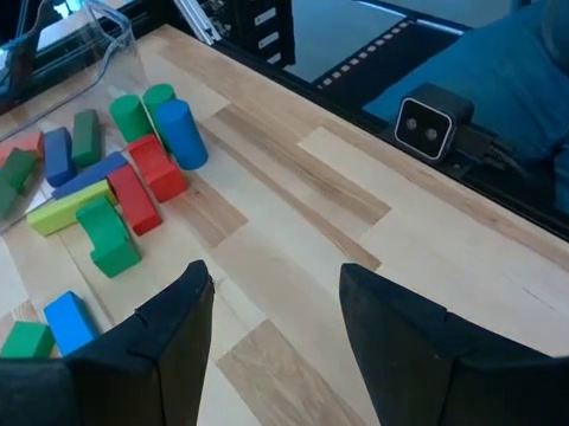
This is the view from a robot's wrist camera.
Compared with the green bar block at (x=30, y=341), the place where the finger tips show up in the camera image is higher.
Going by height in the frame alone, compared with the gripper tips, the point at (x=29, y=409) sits lower.
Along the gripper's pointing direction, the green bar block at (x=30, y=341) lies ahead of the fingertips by 5in.
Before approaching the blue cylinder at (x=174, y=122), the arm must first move 3in to the left and 1in up.
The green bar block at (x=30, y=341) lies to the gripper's left.
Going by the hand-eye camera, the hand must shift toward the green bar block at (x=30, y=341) down.
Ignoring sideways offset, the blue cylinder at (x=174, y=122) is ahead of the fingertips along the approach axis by 9in.
